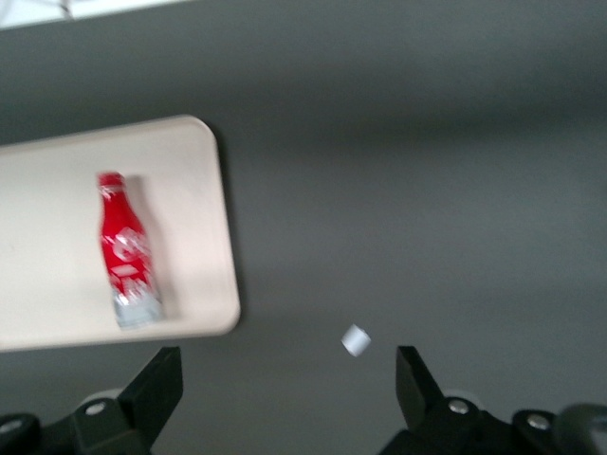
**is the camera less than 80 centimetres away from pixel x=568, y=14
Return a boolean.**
True

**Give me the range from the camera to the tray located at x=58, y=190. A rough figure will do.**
48 centimetres.

